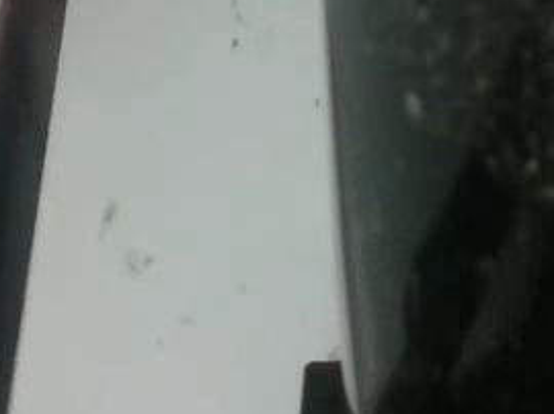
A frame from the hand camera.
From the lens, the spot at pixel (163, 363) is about 0.472 m away.
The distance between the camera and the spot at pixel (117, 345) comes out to 0.490 m.
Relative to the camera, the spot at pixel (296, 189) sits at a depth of 0.488 m.
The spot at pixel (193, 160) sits 0.531 m from the camera.
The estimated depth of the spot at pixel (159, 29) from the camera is 0.600 m.
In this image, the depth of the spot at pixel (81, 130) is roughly 0.586 m.
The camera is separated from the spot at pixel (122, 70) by 0.597 m.
